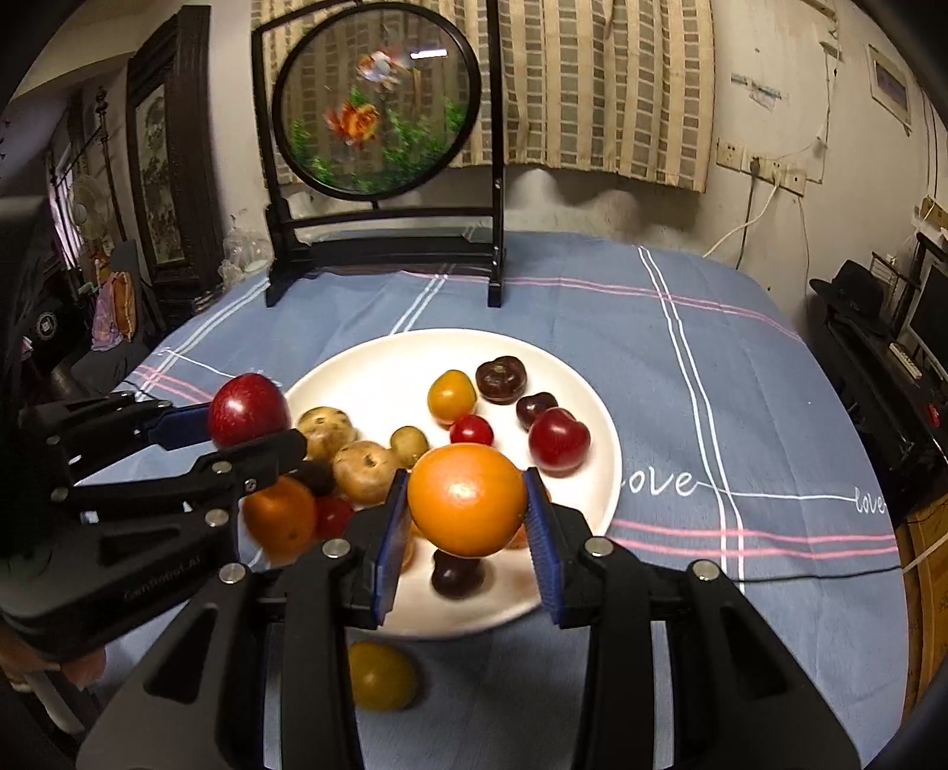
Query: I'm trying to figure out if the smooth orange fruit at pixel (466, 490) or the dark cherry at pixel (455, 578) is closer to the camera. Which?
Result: smooth orange fruit
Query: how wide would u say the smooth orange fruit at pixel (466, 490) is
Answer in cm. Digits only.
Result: 3.4
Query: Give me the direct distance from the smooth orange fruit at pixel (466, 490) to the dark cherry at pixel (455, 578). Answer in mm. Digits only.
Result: 100
